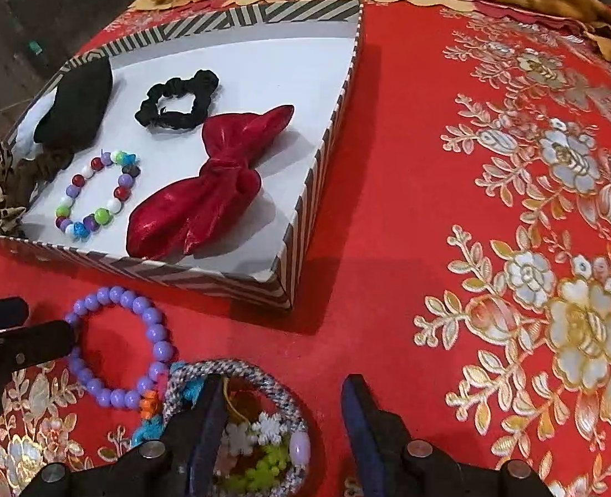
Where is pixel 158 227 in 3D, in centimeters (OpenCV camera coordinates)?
(-6.5, -1.1, 14.4)

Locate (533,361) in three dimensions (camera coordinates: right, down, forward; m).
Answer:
(0.098, 0.043, 0.116)

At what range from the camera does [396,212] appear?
0.160 m

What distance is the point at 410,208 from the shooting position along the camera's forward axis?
15.9 cm

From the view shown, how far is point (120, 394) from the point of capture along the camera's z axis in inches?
5.04

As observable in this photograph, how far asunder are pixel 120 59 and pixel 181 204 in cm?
26.8

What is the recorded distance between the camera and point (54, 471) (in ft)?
0.173

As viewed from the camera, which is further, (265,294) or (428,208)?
(428,208)

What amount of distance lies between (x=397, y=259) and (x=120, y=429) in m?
0.152

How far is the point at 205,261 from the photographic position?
15.6 cm

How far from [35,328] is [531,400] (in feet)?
0.733

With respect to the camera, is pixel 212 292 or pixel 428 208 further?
pixel 428 208

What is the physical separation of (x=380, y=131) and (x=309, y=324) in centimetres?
11.8

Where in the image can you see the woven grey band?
(242, 436)

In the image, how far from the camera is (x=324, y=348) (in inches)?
5.29

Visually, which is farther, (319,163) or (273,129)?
(273,129)

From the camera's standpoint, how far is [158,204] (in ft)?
0.523

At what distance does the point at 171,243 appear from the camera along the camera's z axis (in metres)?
0.145
